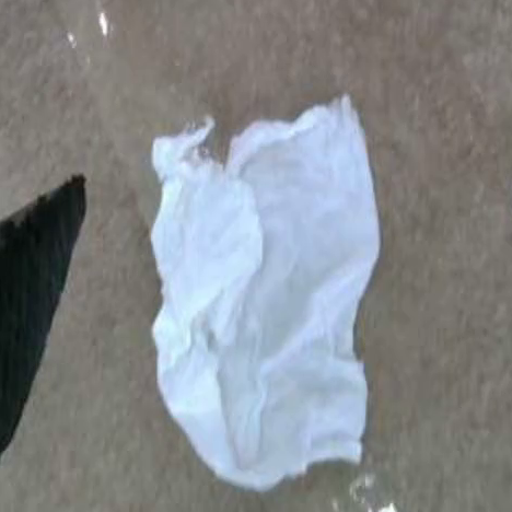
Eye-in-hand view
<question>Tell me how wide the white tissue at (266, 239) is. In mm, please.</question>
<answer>74 millimetres.</answer>
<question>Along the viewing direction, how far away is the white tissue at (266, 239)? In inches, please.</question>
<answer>8 inches.</answer>
